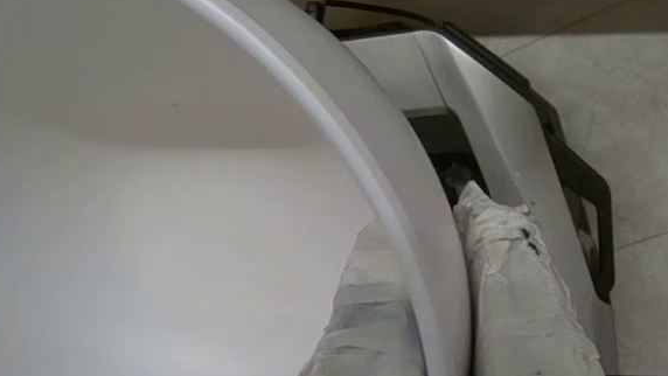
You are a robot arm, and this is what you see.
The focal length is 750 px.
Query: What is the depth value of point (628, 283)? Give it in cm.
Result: Roughly 113.4 cm.
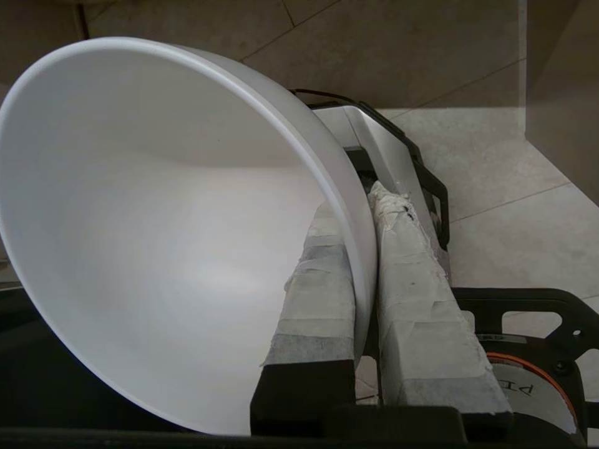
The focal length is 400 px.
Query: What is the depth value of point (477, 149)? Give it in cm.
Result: Roughly 104.6 cm.
